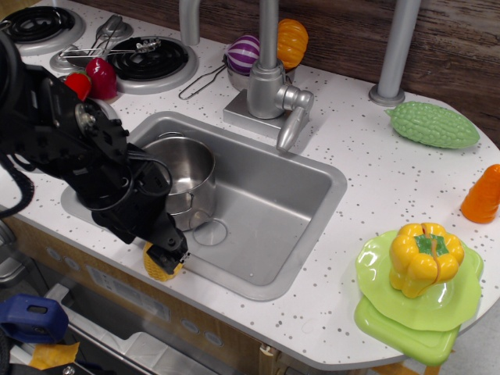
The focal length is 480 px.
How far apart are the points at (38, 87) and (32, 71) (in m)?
0.010
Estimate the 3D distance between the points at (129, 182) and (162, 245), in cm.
5.4
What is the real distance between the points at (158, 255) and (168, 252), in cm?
0.8
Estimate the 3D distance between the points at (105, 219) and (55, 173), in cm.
9.2
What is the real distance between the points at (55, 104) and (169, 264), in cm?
17.0
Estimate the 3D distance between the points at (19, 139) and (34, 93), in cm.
2.4
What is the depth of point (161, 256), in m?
0.355
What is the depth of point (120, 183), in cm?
31.7
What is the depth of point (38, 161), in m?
0.265
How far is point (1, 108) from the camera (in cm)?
19.0
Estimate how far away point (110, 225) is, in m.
0.392
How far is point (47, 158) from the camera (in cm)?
26.5
